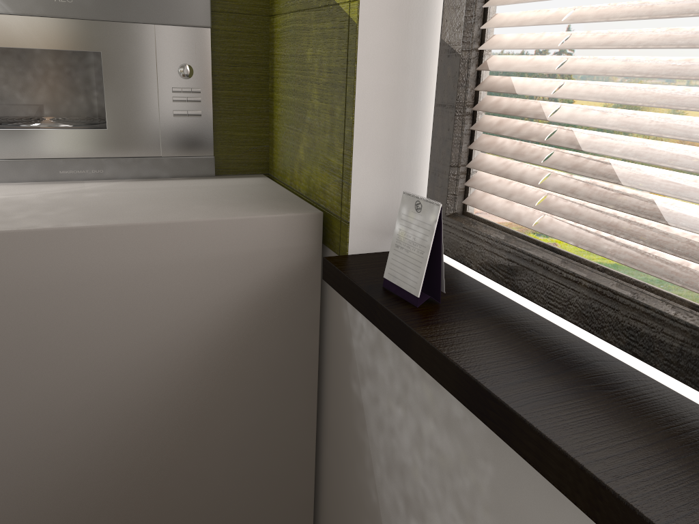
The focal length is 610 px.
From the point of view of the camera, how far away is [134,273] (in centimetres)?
117

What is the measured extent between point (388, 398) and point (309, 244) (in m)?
0.38

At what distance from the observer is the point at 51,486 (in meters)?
1.23

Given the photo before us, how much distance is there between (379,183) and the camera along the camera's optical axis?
122 cm

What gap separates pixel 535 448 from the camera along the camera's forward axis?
0.67 meters

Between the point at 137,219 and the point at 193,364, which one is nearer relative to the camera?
the point at 137,219

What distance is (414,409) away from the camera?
3.40 feet

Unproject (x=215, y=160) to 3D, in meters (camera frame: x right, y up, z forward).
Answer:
(-0.36, 0.27, 1.63)

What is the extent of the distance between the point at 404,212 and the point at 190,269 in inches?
18.3

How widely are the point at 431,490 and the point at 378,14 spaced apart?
2.78 feet

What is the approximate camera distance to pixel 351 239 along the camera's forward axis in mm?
1233

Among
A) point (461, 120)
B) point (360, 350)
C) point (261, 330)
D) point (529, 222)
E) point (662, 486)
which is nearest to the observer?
point (662, 486)

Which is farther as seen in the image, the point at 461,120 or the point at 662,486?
the point at 461,120

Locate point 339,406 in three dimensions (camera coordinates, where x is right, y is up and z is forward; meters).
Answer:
(-0.02, -0.32, 1.36)

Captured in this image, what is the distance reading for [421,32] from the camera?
116 cm

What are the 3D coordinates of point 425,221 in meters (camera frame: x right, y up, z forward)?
(0.12, 0.07, 0.98)

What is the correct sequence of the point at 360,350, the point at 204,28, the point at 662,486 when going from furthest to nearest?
the point at 204,28 > the point at 360,350 > the point at 662,486

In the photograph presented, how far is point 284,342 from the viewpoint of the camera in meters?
1.35

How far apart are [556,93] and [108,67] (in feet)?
3.46

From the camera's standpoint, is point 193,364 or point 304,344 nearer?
point 193,364

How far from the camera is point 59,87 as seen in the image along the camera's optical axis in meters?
1.42

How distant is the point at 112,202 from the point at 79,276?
0.72ft

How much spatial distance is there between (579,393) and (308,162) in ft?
2.79
